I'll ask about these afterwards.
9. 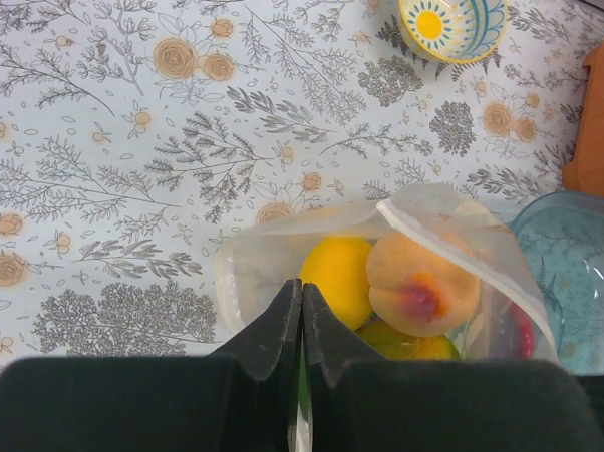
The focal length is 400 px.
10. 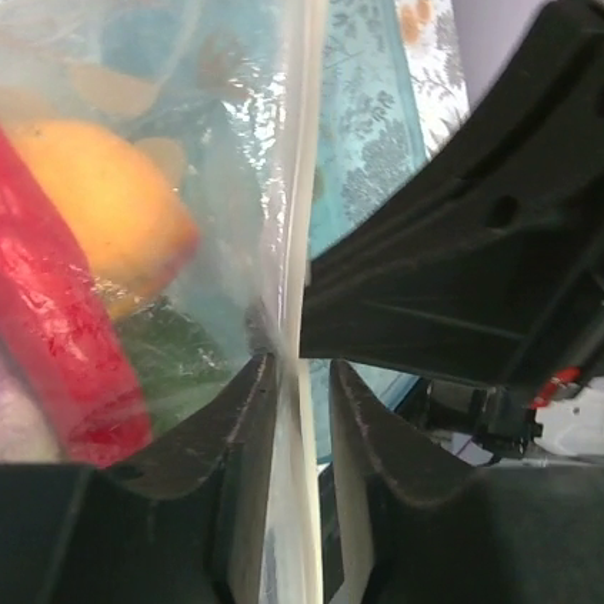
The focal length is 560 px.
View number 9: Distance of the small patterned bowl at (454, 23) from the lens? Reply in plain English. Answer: Around 428 mm.
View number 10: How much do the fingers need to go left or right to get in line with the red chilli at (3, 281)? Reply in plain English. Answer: About 75 mm to the left, I think.
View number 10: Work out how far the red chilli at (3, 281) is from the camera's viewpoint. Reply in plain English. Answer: Maybe 140 mm.
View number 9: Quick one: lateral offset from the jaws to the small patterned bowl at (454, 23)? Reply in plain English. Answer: Best guess: 162 mm to the right.
